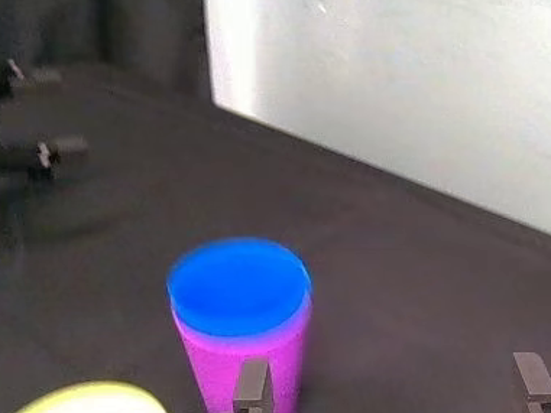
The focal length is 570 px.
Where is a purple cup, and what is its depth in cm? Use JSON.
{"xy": [237, 290], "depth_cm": 29.6}
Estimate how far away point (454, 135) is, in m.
0.818
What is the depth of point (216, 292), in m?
0.288
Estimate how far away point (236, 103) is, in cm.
111.4
